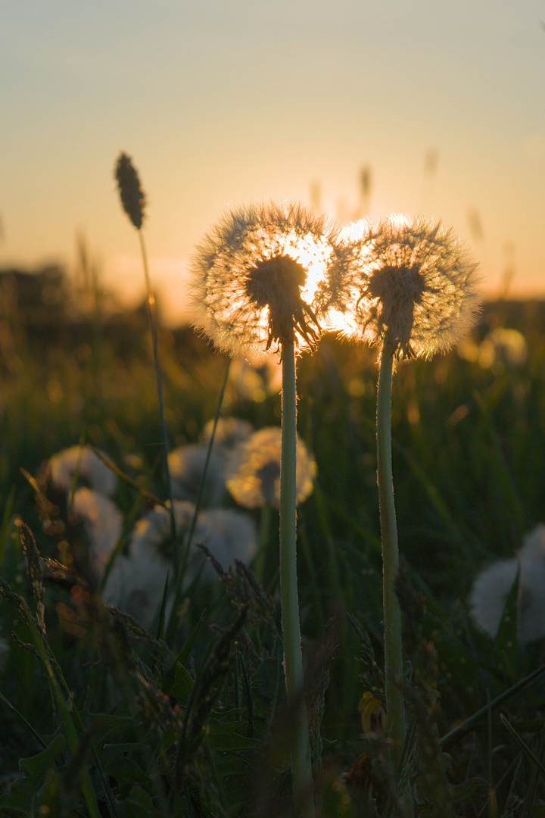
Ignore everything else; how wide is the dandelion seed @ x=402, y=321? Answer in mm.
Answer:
46
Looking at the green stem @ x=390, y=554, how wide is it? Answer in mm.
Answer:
4
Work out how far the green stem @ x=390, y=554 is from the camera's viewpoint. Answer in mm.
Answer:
297
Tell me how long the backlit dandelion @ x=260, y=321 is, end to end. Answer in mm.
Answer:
202
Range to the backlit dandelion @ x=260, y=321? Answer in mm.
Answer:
319
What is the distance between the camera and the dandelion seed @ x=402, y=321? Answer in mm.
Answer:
304
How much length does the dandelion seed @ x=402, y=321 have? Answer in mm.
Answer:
184
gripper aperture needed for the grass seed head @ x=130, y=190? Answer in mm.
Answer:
9
